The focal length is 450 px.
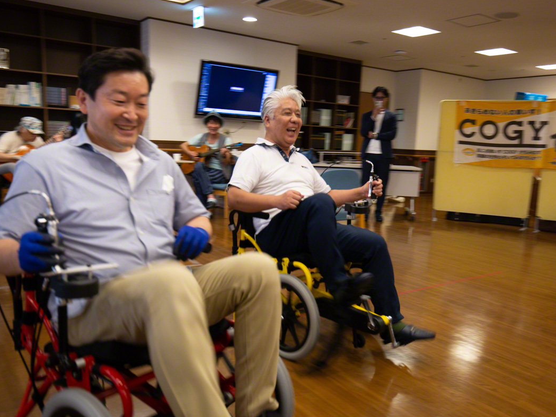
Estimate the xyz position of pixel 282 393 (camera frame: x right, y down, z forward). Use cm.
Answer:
(1, 50, 120)

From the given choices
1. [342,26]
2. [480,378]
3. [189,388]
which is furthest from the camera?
[342,26]

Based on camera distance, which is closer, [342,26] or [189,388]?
[189,388]

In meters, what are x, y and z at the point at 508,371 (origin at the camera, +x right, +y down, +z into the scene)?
(0.99, 0.70, 1.94)

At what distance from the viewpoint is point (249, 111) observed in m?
7.20

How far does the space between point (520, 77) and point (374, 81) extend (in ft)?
11.7

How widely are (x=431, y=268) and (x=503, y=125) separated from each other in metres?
2.82

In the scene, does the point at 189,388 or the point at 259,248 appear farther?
the point at 259,248

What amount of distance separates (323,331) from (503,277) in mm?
1801

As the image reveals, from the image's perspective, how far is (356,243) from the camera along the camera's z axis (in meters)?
2.01

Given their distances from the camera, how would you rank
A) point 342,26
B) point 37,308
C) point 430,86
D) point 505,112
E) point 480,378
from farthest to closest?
1. point 430,86
2. point 342,26
3. point 505,112
4. point 480,378
5. point 37,308

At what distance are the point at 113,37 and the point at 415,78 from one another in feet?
20.2

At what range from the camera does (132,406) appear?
98cm

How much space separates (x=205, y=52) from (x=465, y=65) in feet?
17.7

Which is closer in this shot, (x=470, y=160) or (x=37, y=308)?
(x=37, y=308)

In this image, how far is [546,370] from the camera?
1.96m

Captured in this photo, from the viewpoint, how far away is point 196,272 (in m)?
1.18

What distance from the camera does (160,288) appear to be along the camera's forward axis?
95cm

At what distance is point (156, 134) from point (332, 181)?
13.2 ft

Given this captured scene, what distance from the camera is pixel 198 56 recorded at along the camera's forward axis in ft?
21.8

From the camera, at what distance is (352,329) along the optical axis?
2.12 meters

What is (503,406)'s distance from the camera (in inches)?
65.3

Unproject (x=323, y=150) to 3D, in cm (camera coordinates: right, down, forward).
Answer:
(86, -111, 866)
